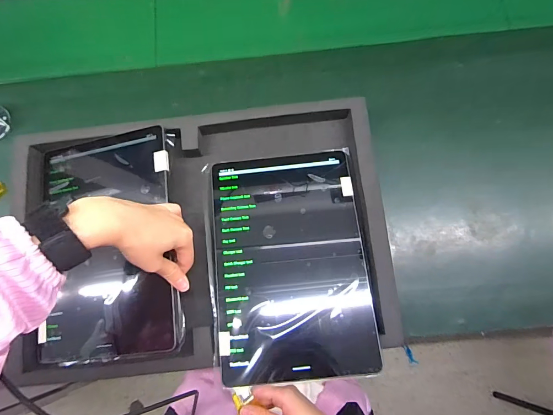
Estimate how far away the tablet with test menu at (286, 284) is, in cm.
38.1
